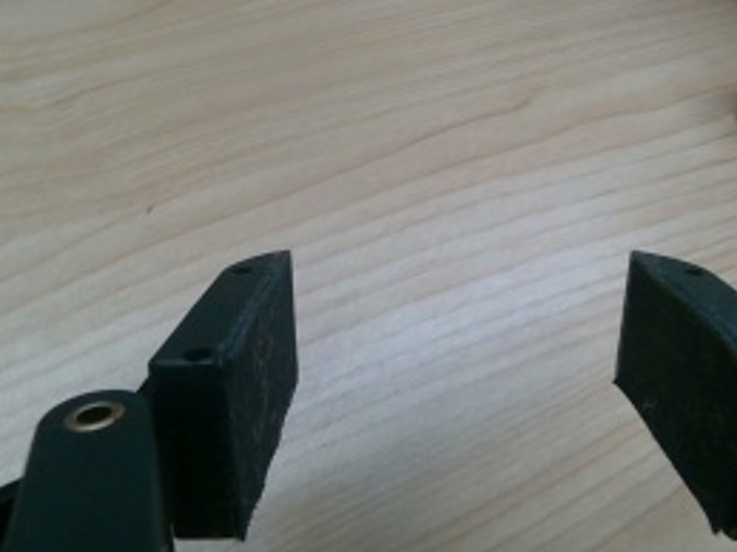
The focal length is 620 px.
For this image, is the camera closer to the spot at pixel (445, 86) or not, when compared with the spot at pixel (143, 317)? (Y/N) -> N
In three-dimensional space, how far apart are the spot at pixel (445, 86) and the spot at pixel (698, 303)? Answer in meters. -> roughly 0.140 metres
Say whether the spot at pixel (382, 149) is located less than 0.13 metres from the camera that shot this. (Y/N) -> N
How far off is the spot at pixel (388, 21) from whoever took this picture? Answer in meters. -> 0.219 metres or so.
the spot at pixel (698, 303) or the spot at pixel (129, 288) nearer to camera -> The spot at pixel (698, 303) is in front.
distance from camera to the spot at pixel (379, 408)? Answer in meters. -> 0.136 metres from the camera.
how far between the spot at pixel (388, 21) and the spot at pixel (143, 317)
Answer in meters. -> 0.138 metres
